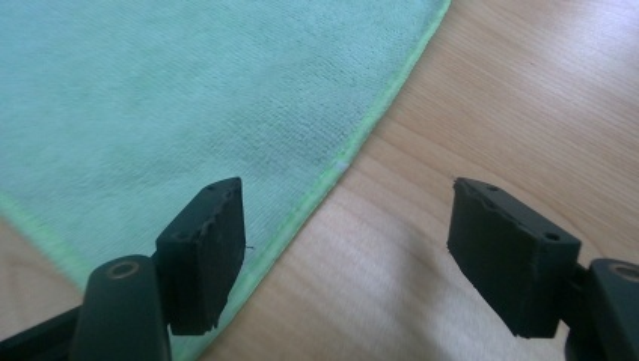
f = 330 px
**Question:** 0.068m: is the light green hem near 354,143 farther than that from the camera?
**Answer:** Yep.

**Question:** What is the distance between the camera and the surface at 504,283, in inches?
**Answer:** Approx. 2.9in.

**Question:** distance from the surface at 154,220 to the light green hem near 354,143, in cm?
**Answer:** Approx. 8.0cm.

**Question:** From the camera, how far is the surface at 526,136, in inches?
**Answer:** Approx. 5.6in.

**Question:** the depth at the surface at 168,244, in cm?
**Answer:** Approx. 6.5cm.

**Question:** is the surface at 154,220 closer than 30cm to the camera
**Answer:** Yep.

